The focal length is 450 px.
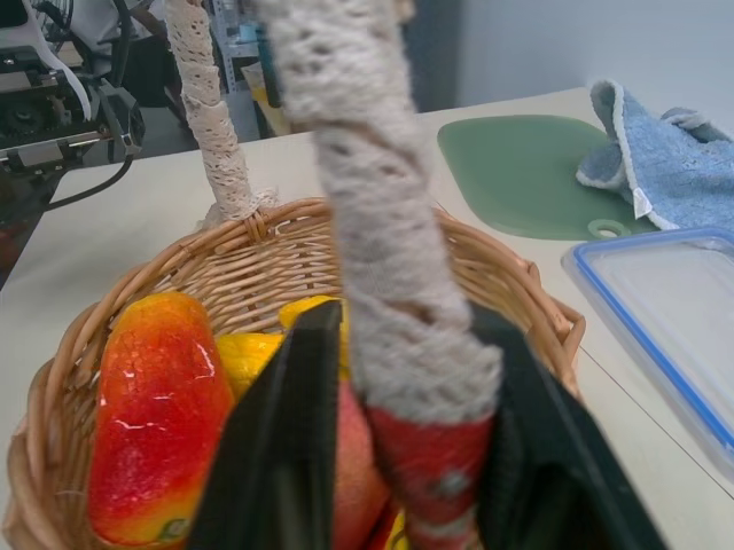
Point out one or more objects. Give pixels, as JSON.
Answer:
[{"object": "handle", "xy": [390, 288]}]

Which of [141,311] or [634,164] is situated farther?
[634,164]

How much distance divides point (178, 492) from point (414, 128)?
14.8cm

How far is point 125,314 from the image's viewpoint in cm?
19.6

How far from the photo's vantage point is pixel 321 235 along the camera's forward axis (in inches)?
11.15

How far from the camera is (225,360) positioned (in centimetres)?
21.4

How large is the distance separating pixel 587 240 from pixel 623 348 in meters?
0.14

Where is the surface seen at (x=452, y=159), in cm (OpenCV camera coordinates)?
(11.6, -14.1, 56.3)

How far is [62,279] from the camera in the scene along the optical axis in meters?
0.41

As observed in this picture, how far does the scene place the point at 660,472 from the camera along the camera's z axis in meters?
0.23

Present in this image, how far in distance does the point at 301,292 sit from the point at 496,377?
0.23 meters

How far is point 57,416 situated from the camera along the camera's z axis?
183mm

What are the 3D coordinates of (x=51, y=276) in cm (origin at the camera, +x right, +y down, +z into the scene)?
(-28.0, 0.3, 40.7)

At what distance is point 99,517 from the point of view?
0.487ft

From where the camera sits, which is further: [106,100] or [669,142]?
[669,142]

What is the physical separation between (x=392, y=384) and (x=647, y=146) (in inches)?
18.50

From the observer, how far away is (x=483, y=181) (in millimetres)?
513

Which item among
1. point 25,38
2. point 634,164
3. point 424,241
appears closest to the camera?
point 424,241
